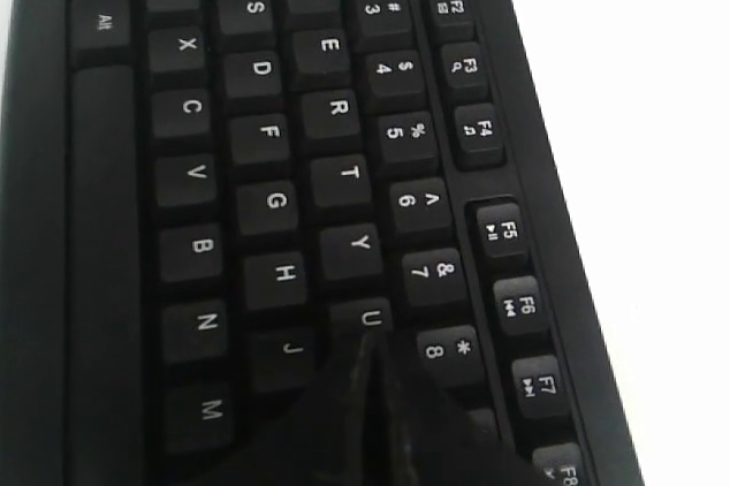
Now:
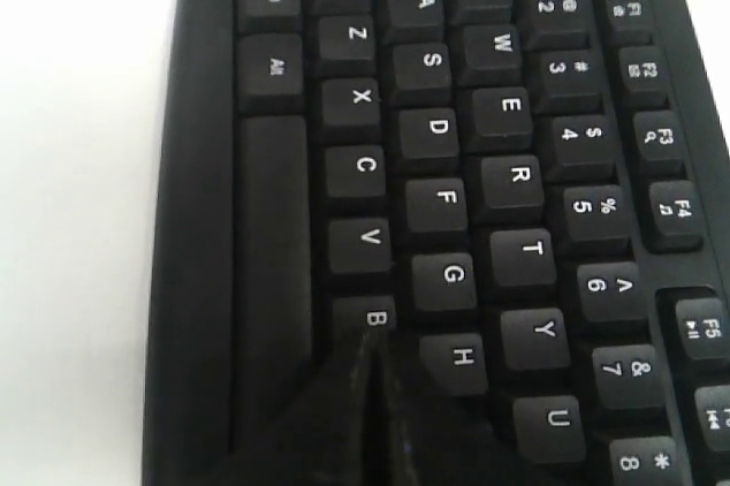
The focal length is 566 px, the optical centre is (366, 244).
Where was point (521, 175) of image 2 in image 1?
[339, 108]
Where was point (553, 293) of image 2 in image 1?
[372, 214]
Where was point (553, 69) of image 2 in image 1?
[368, 11]
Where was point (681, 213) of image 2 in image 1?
[483, 132]
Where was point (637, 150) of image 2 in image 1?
[445, 79]
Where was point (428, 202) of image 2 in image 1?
[253, 137]
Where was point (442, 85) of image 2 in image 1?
[264, 29]
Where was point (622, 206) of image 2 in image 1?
[430, 130]
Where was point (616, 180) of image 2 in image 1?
[428, 106]
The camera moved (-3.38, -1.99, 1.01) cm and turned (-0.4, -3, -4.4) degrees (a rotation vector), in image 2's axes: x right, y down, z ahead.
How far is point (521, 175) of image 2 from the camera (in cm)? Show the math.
Same point in image 1: (339, 108)
Lens distortion: small
Without the rotation = (339, 108) rotated by (0.4, 3, 4.4) degrees = (379, 103)
Shift in x = 379 − 521 = -142 px
Pixels from centre = 379 − 366 = 13 px
Depth = (focal length × move right − pixels from centre × move ahead) / shift = (566 × (-3.38) − 13 × 1.01) / (-142) = (-1913.08 − 13.13) / (-142) = -1926.21 / (-142) = 13.6 cm
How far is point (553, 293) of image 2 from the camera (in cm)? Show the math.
Same point in image 1: (372, 214)
Lens distortion: small
Without the rotation = (372, 214) rotated by (0.4, 3, 4.4) degrees = (404, 212)
Shift in x = 404 − 553 = -149 px
Pixels from centre = 404 − 366 = 38 px
Depth = (focal length × move right − pixels from centre × move ahead) / shift = (566 × (-3.38) − 38 × 1.01) / (-149) = (-1913.08 − 38.38) / (-149) = -1951.46 / (-149) = 13.1 cm
